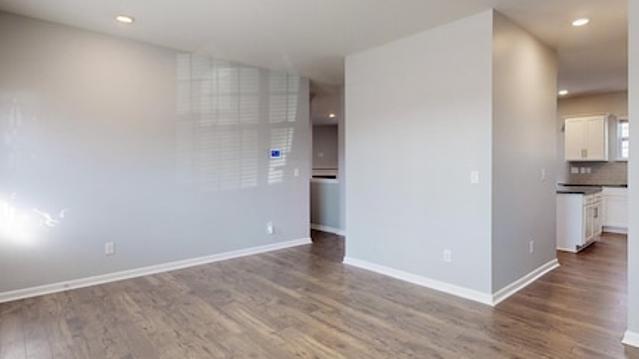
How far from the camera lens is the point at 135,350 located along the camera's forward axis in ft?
8.65

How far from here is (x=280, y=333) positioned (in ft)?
9.48

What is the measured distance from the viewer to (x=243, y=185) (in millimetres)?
5164

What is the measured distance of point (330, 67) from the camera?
207 inches

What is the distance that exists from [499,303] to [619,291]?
4.27 ft

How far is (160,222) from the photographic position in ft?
14.7

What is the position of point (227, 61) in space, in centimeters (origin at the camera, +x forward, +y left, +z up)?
(493, 121, 156)

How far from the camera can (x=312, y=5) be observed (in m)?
3.24

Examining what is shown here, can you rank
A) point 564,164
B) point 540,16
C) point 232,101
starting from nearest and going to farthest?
point 540,16 < point 232,101 < point 564,164

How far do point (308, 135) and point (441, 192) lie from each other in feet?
8.70

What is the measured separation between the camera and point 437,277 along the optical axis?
3829 millimetres

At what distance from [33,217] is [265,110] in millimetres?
2934

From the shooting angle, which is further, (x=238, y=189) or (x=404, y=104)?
(x=238, y=189)

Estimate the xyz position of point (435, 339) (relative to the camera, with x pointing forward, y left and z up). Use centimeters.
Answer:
(277, -84, -115)

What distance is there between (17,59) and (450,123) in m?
4.13

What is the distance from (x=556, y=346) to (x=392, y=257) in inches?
72.8

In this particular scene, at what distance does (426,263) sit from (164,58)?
3736 mm

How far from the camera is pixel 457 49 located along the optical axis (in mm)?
3534

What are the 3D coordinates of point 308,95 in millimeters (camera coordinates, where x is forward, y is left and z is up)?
(5908, 171, 1335)

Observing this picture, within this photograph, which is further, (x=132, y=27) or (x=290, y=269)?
(x=290, y=269)

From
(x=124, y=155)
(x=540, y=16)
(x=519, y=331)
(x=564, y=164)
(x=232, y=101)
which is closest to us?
(x=519, y=331)

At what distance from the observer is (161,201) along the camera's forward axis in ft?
14.6

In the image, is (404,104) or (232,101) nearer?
(404,104)
